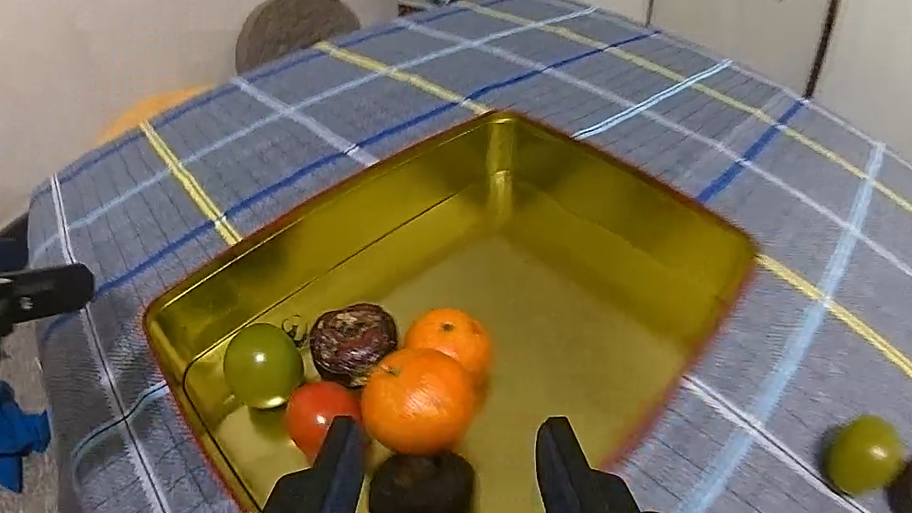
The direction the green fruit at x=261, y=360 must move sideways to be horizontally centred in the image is right.
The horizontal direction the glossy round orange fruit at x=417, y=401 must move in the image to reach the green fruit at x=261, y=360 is left.
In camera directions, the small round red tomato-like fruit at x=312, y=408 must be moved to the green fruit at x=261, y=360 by 24 millimetres left, 17 millimetres up and 11 millimetres forward.
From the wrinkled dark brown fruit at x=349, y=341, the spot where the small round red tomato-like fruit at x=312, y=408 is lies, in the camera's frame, 10 millimetres left, 24 millimetres down and 25 millimetres back.
